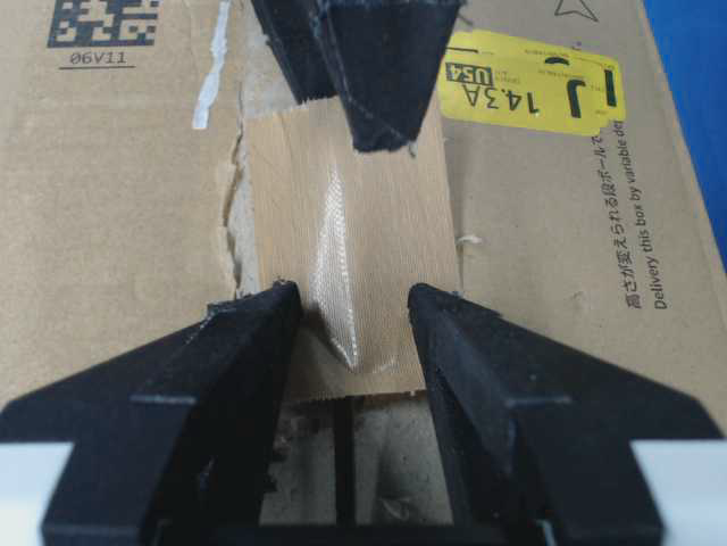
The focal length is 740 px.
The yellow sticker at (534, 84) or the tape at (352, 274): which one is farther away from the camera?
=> The yellow sticker, it's more distant.
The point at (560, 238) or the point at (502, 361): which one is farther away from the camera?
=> The point at (560, 238), it's more distant.
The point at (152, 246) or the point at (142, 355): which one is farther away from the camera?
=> The point at (152, 246), it's more distant.
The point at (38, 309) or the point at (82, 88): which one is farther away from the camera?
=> The point at (82, 88), it's more distant.
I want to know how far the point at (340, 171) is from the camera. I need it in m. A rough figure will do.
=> Roughly 0.17 m.
